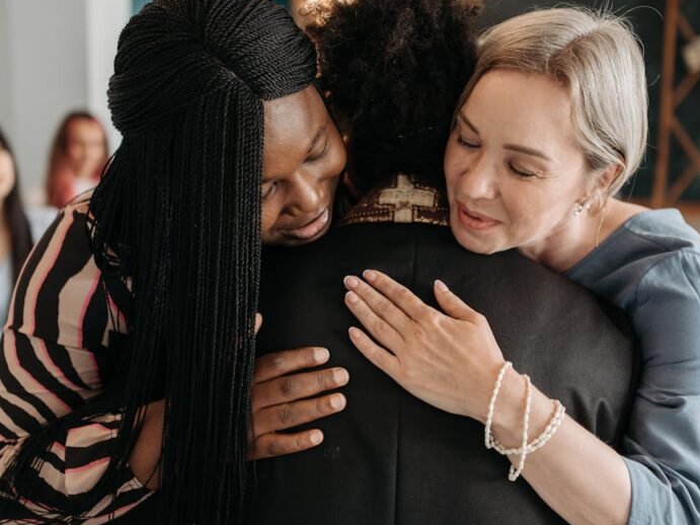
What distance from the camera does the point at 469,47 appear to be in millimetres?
1141

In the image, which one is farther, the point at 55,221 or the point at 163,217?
the point at 55,221

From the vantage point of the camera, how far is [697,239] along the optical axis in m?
1.20

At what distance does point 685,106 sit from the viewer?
8986 mm

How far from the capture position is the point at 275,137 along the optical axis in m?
1.02

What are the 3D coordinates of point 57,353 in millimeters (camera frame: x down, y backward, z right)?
(108, -1165, -350)

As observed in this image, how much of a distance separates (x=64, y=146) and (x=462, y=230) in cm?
323

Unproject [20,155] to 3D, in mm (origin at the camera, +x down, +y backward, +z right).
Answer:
(-547, -4969, -1686)

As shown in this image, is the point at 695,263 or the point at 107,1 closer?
the point at 695,263

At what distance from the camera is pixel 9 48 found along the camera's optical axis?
4.89m

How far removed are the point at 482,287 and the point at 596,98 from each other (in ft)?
0.82

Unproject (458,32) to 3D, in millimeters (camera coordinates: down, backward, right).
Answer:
(-269, -1138, 127)

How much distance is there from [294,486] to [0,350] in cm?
43

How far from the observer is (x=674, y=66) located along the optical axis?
8.95 m

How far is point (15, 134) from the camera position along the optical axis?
4951 millimetres

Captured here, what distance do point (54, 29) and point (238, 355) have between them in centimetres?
417

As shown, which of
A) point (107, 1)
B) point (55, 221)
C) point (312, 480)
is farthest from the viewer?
point (107, 1)

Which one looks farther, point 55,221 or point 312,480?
point 55,221

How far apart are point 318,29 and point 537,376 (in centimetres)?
48

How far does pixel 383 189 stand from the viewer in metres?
1.08

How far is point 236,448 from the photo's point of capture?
3.40 ft

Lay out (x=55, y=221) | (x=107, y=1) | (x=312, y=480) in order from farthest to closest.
(x=107, y=1) > (x=55, y=221) > (x=312, y=480)

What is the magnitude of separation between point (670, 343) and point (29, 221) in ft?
8.05
